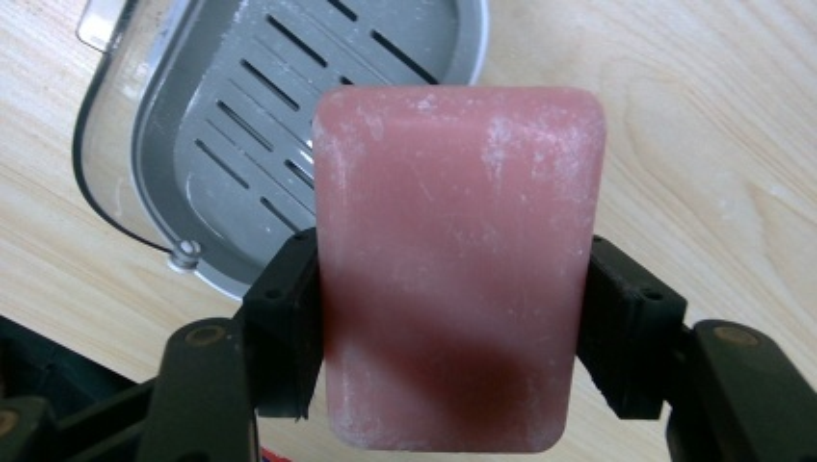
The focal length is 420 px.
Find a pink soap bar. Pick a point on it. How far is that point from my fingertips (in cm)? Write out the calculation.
Where the fingertips would meet: pixel (440, 255), depth ≈ 11.2 cm
Pink soap bar: pixel (457, 168), depth ≈ 7.0 cm
Forward = object depth - fingertip depth = 7.0 - 11.2 = -4.2 cm
Right of the fingertips ≈ -0.1 cm
Down from the fingertips ≈ -1.7 cm
Total distance = √(forward² + right² + down²) = √((-4.2)² + (-0.1)² + (-1.7)²) = 4.5 cm
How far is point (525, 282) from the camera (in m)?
0.075
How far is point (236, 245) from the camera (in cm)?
14.9
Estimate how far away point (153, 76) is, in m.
0.127
